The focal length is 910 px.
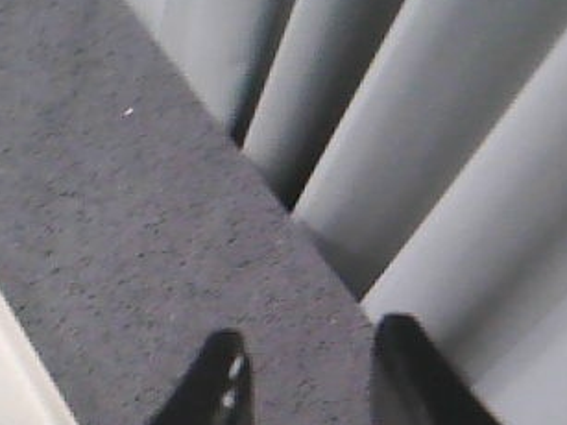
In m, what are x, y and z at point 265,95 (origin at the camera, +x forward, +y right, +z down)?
(0.625, -0.013, -0.081)

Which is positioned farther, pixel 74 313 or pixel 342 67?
pixel 342 67

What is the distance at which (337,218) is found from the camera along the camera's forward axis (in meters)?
0.633

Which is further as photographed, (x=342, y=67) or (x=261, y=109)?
(x=261, y=109)

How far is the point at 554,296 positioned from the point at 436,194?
4.09 inches

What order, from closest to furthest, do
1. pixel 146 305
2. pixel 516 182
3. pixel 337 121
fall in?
pixel 516 182 < pixel 146 305 < pixel 337 121

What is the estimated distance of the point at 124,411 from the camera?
0.506 meters

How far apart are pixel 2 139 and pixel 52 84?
0.063 m

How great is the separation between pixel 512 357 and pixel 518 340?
0.011 metres

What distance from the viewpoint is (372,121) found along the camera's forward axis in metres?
0.558

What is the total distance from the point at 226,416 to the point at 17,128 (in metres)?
0.545

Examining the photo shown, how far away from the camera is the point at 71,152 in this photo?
604 millimetres

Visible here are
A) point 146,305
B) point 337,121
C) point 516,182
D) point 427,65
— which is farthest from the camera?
point 337,121

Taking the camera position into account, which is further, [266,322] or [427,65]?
[266,322]

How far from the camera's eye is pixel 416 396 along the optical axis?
0.093 m

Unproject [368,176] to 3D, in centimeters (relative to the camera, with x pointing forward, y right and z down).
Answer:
(59.6, 5.6, -2.4)

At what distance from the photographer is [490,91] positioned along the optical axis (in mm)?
520

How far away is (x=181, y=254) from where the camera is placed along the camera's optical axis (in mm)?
582

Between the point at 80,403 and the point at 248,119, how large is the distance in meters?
0.256

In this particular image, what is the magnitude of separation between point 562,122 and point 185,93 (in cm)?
31.3

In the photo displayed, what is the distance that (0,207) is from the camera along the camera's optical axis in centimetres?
56.1

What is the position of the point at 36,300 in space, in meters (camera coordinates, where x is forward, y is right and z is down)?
(0.530, -0.141, 0.049)

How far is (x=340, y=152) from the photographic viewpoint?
23.05 inches
